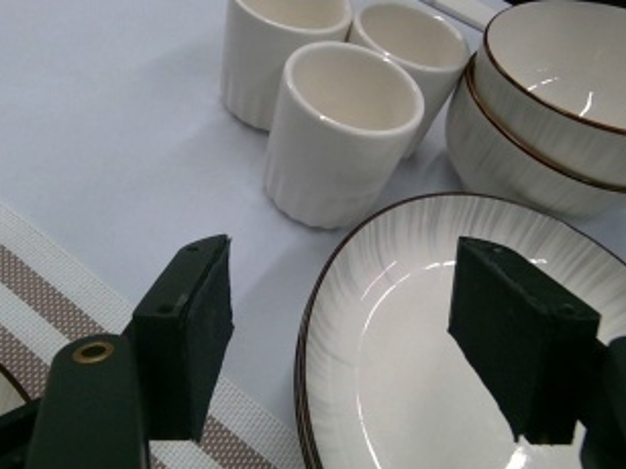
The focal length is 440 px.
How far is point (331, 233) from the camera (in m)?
0.229
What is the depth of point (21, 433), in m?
0.062
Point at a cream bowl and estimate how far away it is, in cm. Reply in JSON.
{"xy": [502, 170], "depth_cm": 21.2}
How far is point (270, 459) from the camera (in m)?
0.163
